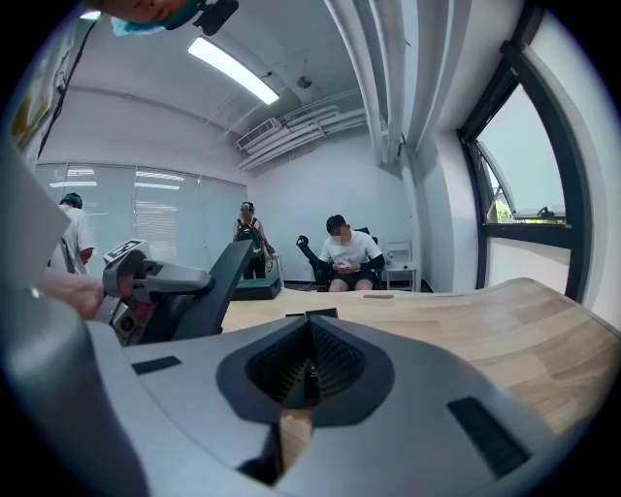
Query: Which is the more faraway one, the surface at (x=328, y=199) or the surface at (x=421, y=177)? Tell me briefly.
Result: It's the surface at (x=328, y=199).
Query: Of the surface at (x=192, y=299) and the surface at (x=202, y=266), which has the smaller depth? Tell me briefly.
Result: Looks like the surface at (x=192, y=299).
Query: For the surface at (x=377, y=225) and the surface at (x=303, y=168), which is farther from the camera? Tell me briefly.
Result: The surface at (x=303, y=168), it's more distant.
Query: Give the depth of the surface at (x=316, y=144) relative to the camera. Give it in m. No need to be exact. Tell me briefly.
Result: 2.5 meters.
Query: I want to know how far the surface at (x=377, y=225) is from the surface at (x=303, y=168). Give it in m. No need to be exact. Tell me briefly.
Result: I get 1.8 meters.
